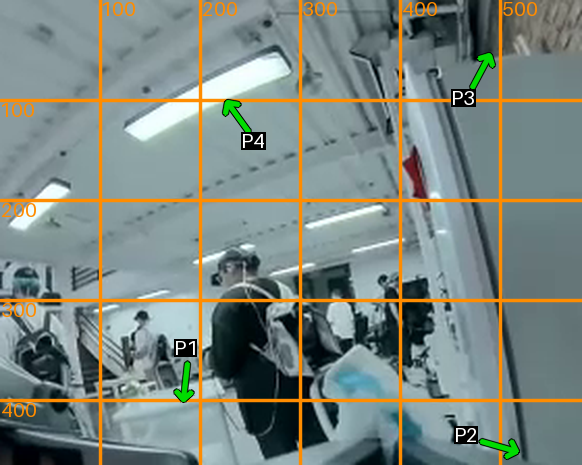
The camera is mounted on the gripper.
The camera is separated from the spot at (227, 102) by 2.60 meters.
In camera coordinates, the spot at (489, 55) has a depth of 1.54 meters.
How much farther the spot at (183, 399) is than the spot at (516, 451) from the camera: 1.28 meters.
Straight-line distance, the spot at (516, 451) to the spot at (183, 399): 1.69 meters.
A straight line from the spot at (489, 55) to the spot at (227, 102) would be 1.94 meters long.
